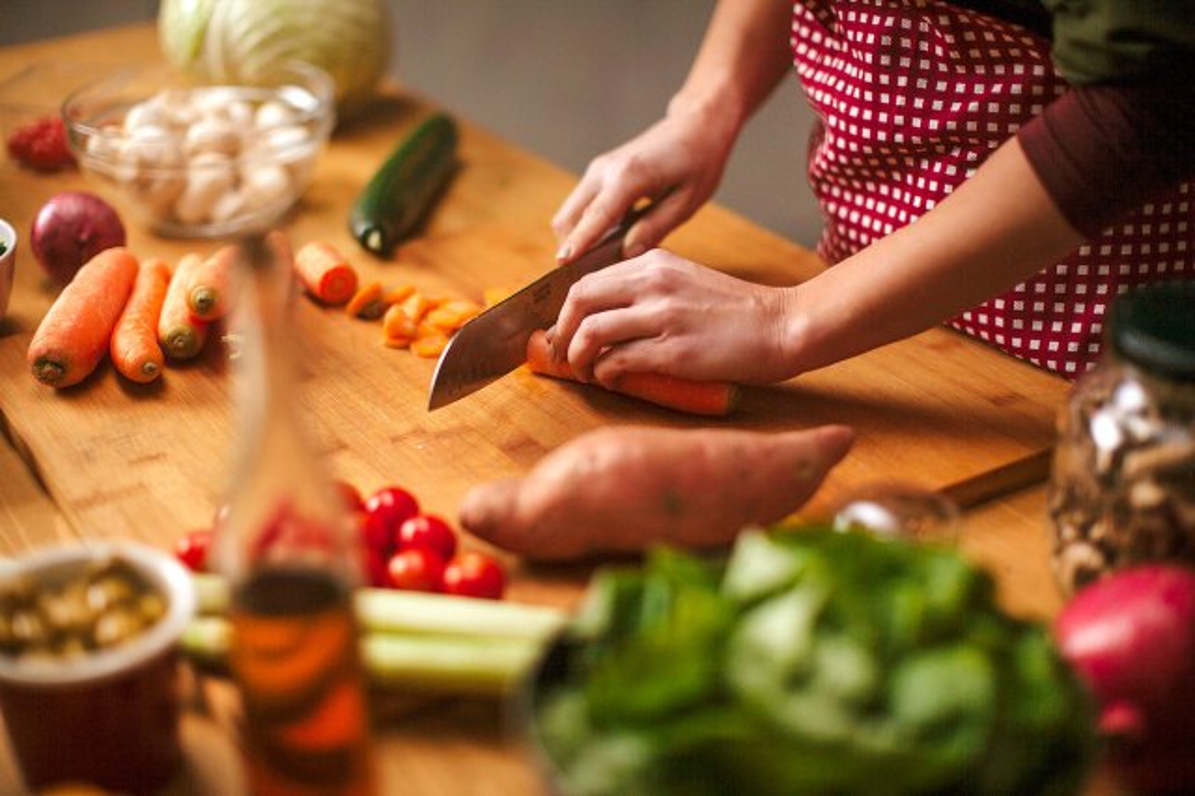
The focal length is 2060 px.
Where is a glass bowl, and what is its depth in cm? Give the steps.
Position in the image: (202, 146)
Endpoints: (71, 148), (325, 142)
Size in pixels = √((325 - 71)² + (148 - 142)²) = 254 px
Real size ≈ 17.6 cm
Distance from the camera = focal length × real size / size in pixels = 2060 × 17.6 / 254 = 142.7 cm
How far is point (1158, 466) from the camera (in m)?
0.97
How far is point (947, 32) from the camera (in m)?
1.27
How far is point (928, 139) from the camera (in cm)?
130.3
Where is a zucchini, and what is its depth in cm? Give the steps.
Position in the image: (406, 185)
Endpoints: (363, 245), (452, 120)
Size in pixels = √((452 - 363)² + (245 - 120)²) = 153 px
Real size ≈ 11.3 cm
Distance from the camera = focal length × real size / size in pixels = 2060 × 11.3 / 153 = 152.1 cm
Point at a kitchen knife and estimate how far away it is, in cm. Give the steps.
Position in the image: (516, 324)
Endpoints: (428, 400), (648, 208)
Size in pixels = √((648 - 428)² + (400 - 208)²) = 292 px
Real size ≈ 17.7 cm
Distance from the camera = focal length × real size / size in pixels = 2060 × 17.7 / 292 = 124.9 cm
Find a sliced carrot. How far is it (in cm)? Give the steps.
Position in the image: (645, 383)
Endpoints: (527, 354), (734, 406)
Size in pixels = √((734 - 527)² + (406 - 354)²) = 213 px
Real size ≈ 12.7 cm
Distance from the camera = focal length × real size / size in pixels = 2060 × 12.7 / 213 = 122.8 cm
